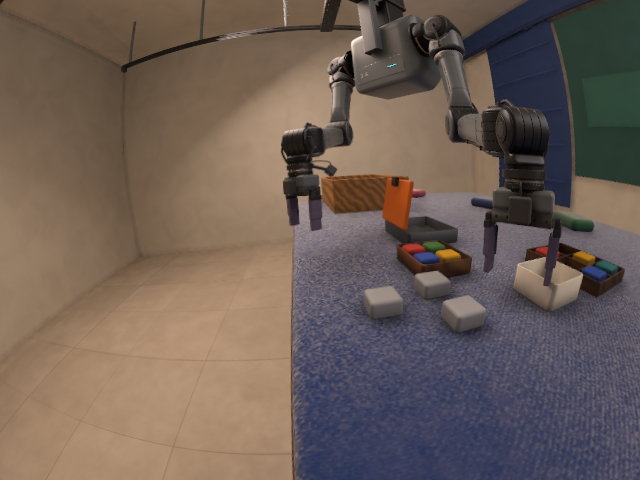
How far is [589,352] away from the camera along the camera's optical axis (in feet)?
0.594

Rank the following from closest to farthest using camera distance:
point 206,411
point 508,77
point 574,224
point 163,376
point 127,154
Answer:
point 574,224 → point 206,411 → point 163,376 → point 508,77 → point 127,154

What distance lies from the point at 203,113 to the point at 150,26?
58.62 inches

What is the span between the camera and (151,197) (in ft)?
10.689

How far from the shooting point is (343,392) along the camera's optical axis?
23.3 centimetres

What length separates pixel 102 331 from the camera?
146.9 centimetres

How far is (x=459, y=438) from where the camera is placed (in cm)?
15.4

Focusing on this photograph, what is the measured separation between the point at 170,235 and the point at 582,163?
17.162ft

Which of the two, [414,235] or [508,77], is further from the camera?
[508,77]

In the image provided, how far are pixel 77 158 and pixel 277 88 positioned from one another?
2742 mm

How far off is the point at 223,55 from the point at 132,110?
160.4cm

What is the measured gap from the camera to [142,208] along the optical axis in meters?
3.281

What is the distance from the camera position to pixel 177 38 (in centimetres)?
241.9

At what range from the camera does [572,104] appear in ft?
4.857

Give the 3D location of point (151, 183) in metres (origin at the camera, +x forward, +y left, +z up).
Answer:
(3.206, 2.469, 0.828)

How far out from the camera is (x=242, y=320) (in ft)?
5.641

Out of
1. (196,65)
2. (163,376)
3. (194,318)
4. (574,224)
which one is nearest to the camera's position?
(574,224)

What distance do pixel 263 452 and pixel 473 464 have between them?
949mm

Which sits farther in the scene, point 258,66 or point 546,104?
point 258,66

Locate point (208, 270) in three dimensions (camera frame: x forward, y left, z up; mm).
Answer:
(2725, 1249, -342)

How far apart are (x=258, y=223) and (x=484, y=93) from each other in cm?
386.7

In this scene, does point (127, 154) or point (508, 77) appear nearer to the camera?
point (508, 77)

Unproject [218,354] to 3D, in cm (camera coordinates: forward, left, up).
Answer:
(135.0, 59.6, -67.3)
